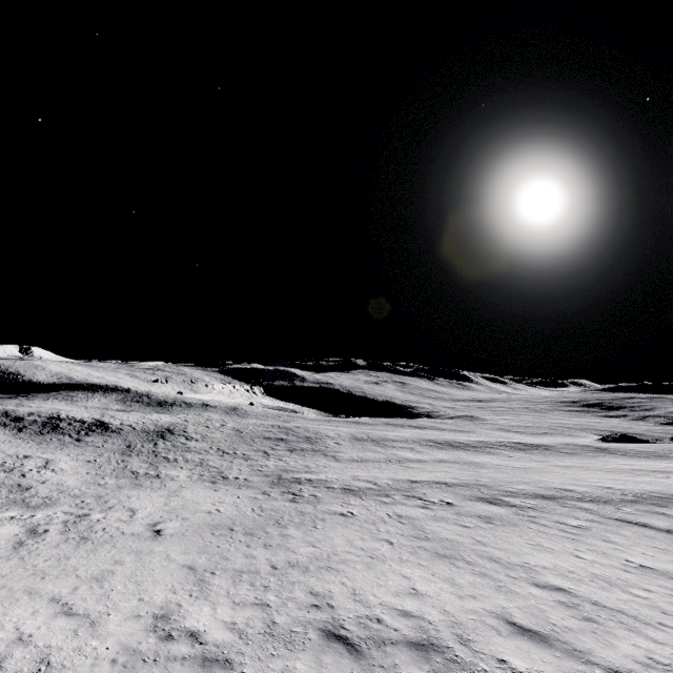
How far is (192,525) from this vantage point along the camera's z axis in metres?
15.0

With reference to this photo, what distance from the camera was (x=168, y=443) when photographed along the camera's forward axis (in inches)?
1578

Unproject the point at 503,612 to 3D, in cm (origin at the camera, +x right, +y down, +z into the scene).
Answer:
(406, 673, 820)

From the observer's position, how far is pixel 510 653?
266 inches

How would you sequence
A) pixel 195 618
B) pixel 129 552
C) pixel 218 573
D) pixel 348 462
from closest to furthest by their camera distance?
pixel 195 618
pixel 218 573
pixel 129 552
pixel 348 462

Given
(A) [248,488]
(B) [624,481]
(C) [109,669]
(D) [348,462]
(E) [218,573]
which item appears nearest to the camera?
(C) [109,669]

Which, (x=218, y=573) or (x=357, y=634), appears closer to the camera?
(x=357, y=634)

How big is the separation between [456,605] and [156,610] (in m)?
7.39

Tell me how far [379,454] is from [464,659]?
3472 cm

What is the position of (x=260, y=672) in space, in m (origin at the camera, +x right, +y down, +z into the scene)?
(-1.39, 6.10, 6.11)

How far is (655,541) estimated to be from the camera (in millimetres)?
13164

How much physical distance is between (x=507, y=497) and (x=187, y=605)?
1804 cm

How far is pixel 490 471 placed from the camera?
3009 cm

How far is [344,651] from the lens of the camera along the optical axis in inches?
265

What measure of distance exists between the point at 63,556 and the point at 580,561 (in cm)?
1739

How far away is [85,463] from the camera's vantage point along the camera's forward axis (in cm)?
3005

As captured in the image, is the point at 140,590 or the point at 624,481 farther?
the point at 624,481

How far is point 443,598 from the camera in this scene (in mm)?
8781

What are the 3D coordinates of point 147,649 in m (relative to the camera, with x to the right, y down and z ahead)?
(-3.76, 6.23, 6.70)

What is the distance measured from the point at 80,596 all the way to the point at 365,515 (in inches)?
437

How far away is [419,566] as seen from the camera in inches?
422

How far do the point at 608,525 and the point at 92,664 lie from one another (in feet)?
62.1
